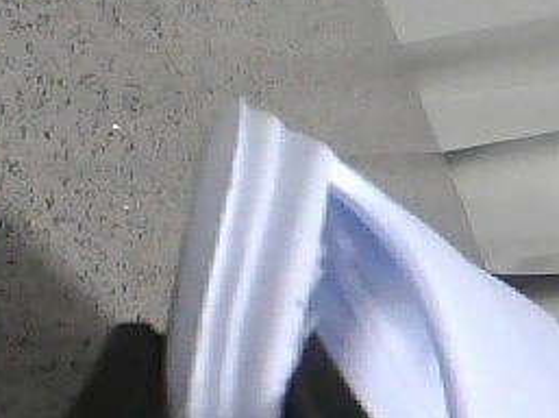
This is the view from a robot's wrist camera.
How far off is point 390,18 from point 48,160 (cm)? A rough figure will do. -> 46 centimetres
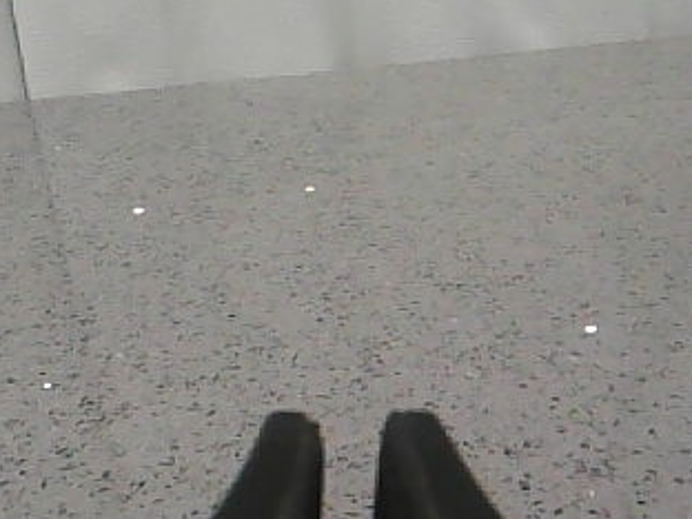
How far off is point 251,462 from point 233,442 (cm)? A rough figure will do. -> 20 centimetres
